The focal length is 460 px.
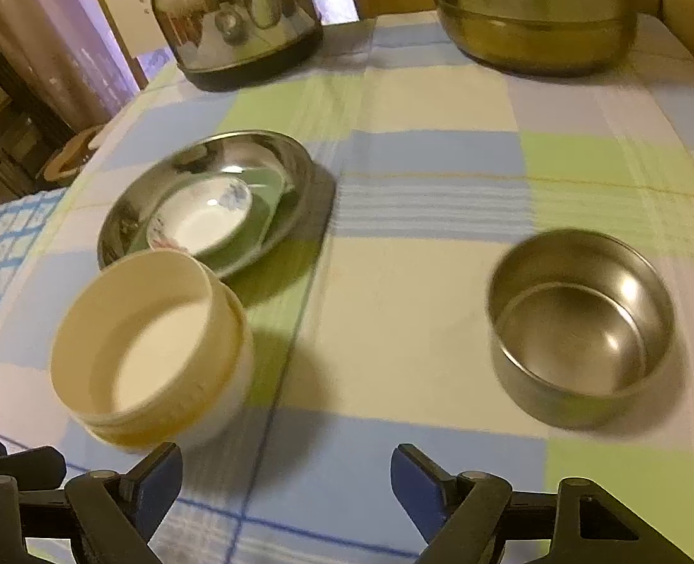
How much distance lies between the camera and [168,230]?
1.391 feet

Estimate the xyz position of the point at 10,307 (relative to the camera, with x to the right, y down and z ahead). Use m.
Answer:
(-0.381, 0.018, 0.441)

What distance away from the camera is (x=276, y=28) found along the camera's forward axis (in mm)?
559

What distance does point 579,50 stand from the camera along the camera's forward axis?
423 mm

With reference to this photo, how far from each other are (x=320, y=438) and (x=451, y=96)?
0.38 metres

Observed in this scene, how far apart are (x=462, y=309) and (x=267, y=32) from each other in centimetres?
46.1

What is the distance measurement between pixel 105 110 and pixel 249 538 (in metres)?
2.21

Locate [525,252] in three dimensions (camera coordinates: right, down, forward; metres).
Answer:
(0.109, -0.020, 0.275)

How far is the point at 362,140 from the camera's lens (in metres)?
0.46

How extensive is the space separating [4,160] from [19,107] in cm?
34.7

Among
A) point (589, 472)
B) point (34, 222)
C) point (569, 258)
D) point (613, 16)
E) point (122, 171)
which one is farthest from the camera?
point (34, 222)

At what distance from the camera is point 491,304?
0.25 m

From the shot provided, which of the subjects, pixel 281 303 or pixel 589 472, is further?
pixel 281 303

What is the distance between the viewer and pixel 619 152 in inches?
14.70

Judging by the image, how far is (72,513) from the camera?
7.0 centimetres

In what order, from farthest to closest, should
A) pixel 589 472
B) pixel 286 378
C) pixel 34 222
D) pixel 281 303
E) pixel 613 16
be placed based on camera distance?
pixel 34 222, pixel 613 16, pixel 281 303, pixel 286 378, pixel 589 472

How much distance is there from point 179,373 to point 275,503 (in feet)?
0.34

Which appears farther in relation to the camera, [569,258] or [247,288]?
[247,288]

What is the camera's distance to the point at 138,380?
284mm

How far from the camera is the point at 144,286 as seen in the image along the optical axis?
0.961ft

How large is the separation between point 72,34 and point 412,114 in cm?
184.2

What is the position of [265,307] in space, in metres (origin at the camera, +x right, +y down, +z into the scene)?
(-0.061, 0.019, 0.354)
